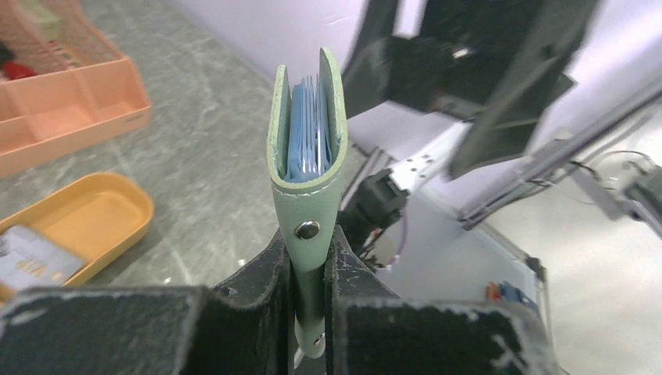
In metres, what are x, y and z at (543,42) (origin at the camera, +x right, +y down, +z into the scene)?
(0.109, -0.075, 0.170)

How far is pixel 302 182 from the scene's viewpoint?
0.266ft

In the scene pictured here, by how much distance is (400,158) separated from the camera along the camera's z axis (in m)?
0.876

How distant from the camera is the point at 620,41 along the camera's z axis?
0.598 meters

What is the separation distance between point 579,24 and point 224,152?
56.0 cm

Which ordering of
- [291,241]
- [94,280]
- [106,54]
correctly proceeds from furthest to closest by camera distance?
[106,54] > [94,280] > [291,241]

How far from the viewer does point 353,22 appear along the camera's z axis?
2.381 ft

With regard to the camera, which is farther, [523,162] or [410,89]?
[523,162]

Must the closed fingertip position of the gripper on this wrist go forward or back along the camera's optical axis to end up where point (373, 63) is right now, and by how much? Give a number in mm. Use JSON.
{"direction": "forward", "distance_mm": 74}

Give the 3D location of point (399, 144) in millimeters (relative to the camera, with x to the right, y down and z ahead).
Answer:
(176, -115, 857)

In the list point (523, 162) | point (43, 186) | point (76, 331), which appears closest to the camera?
point (76, 331)

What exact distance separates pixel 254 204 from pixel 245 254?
98mm

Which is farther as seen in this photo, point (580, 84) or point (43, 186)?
point (580, 84)

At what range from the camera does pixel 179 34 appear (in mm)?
768

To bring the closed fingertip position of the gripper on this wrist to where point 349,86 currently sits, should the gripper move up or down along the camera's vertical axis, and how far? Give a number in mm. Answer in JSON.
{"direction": "up", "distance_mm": 82}

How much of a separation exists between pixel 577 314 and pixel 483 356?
1436mm

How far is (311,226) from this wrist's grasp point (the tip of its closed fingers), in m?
0.063

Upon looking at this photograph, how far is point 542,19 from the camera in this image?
0.170 m

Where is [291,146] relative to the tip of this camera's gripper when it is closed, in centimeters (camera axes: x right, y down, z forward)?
(-0.4, -2.9, -5.9)

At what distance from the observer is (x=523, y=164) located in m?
0.755

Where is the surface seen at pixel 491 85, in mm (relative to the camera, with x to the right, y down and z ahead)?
(107, -69, 221)

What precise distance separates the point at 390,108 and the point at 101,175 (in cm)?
60.6

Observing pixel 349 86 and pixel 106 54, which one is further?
pixel 106 54

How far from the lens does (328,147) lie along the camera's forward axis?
0.090 metres

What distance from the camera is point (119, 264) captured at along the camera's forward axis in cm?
43.2

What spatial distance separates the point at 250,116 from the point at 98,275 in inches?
16.56

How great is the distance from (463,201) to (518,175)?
0.493ft
